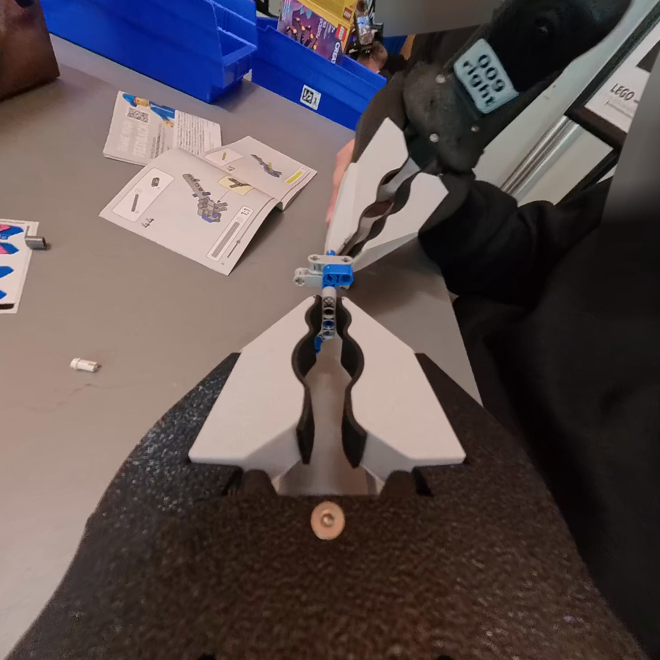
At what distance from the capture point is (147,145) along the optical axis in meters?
0.281

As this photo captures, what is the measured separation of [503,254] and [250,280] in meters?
0.299

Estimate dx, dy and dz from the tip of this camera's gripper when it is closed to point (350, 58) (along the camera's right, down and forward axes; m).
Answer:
(0.051, -0.644, 0.520)

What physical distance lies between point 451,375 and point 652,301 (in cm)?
14.9

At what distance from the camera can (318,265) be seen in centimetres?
14.2

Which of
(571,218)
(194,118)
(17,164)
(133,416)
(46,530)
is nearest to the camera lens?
(46,530)

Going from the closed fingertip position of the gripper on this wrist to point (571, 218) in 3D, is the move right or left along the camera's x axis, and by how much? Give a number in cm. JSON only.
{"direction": "right", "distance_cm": 27.0}

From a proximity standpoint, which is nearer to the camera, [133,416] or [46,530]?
[46,530]

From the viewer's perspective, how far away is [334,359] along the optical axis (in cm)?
20.9

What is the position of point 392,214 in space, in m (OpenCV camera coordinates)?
(0.039, -0.073, 0.174)

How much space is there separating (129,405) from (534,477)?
0.560ft

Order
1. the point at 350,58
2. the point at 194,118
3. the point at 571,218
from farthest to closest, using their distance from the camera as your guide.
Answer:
the point at 350,58 → the point at 194,118 → the point at 571,218

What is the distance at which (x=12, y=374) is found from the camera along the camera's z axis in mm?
134

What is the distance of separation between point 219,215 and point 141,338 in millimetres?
125

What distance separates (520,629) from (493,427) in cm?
4.0

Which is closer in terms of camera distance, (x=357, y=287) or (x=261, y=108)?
(x=357, y=287)

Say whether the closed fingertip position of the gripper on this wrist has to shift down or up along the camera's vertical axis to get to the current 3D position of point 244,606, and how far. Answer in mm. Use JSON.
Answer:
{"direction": "down", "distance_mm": 55}

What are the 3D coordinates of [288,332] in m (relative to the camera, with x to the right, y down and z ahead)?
(-0.016, 0.001, 0.106)

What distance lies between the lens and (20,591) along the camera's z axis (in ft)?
0.321

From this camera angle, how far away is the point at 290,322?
0.112 meters

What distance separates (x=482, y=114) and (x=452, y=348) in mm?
186

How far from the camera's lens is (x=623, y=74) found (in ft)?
1.557

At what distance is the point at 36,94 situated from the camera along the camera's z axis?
27.0 centimetres

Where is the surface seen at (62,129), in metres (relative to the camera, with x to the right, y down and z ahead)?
(-0.244, -0.184, 0.253)

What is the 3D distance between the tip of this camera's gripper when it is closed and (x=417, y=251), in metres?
0.261

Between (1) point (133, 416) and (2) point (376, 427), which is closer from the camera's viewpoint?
(2) point (376, 427)

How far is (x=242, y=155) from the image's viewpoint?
33.5cm
